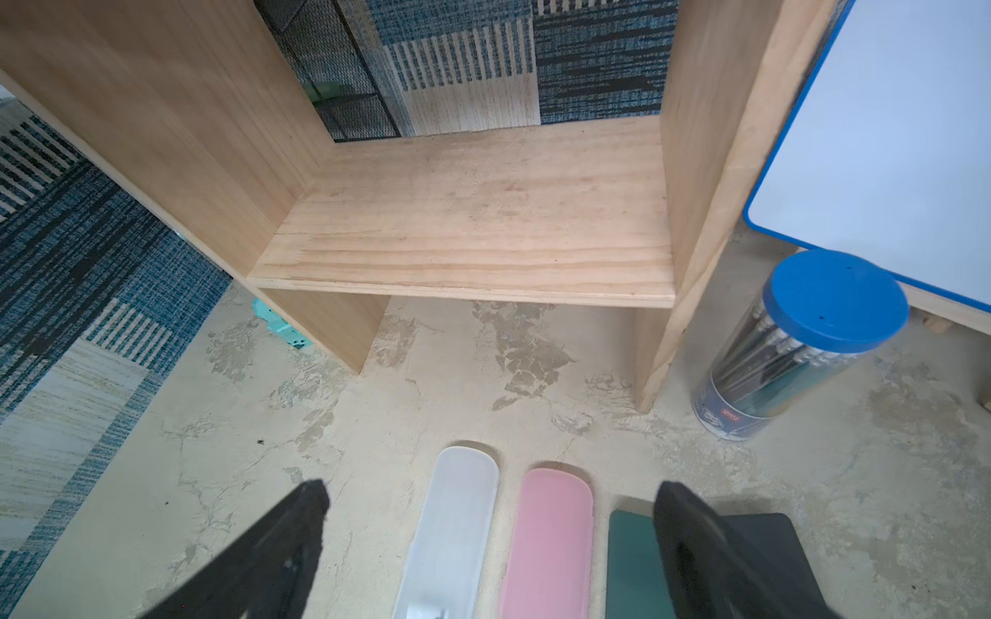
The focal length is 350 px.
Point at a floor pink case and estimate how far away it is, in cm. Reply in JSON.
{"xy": [545, 587], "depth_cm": 33.4}
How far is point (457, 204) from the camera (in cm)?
33.2
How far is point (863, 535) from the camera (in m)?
0.309
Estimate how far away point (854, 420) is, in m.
0.356
